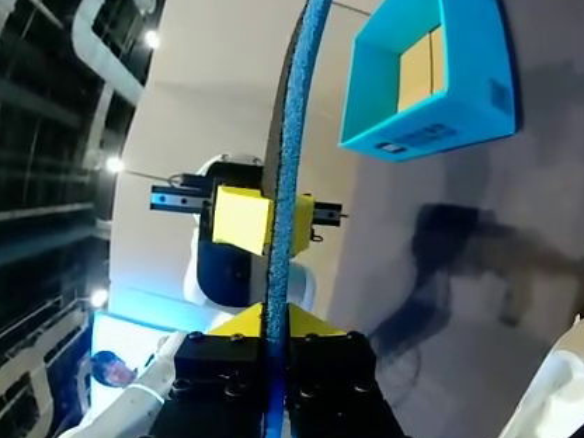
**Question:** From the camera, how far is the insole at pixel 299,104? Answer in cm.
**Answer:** 8.0

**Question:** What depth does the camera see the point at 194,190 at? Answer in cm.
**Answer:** 19.1

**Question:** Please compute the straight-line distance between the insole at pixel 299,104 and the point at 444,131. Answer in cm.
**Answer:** 39.3

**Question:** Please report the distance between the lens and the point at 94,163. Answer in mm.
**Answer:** 4753

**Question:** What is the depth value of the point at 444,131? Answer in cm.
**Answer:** 38.7

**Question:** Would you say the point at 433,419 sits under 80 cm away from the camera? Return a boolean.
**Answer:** true

